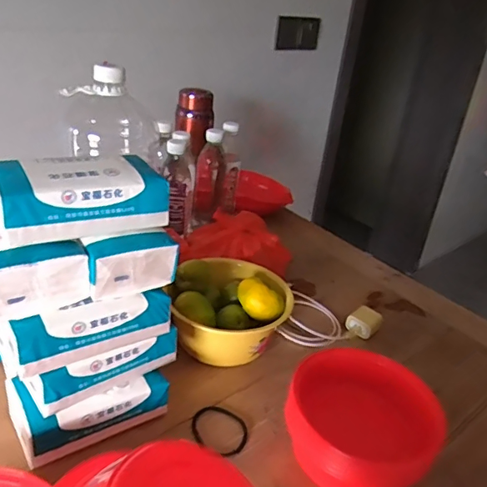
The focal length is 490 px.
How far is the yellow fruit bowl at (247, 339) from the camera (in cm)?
70.3
